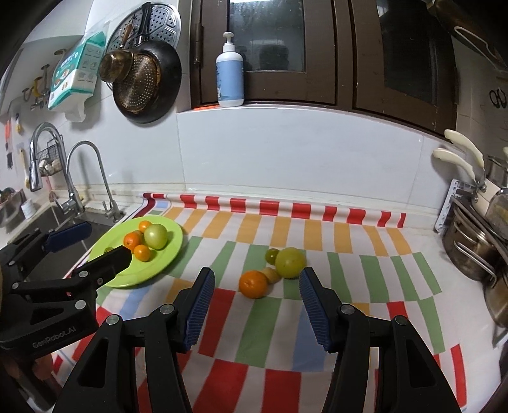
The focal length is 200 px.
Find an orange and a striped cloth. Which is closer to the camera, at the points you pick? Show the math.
Orange: pixel (253, 284), depth ≈ 25.8 cm
Striped cloth: pixel (256, 357), depth ≈ 19.2 cm
Depths: 19.2 < 25.8
Closer to the camera: striped cloth
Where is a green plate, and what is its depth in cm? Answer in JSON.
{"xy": [140, 271], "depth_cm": 29.2}
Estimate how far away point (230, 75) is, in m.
0.333
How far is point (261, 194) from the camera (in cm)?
46.3
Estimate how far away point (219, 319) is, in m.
0.239
